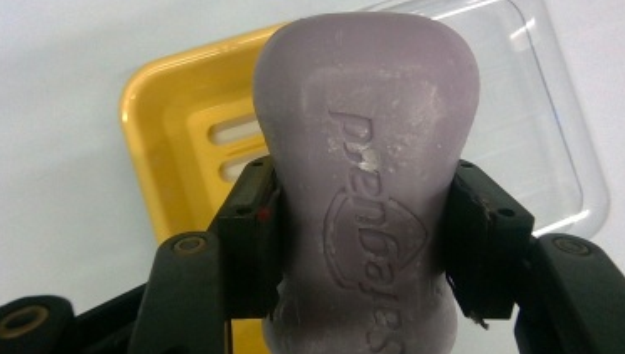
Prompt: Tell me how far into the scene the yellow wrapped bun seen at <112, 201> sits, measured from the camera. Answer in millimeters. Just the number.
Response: not in view

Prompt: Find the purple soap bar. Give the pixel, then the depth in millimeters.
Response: <364, 190>, 70 mm

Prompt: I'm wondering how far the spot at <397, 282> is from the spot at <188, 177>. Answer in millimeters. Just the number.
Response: 115

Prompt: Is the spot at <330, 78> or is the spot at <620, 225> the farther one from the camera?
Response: spot at <620, 225>

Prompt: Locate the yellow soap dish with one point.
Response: <166, 130>

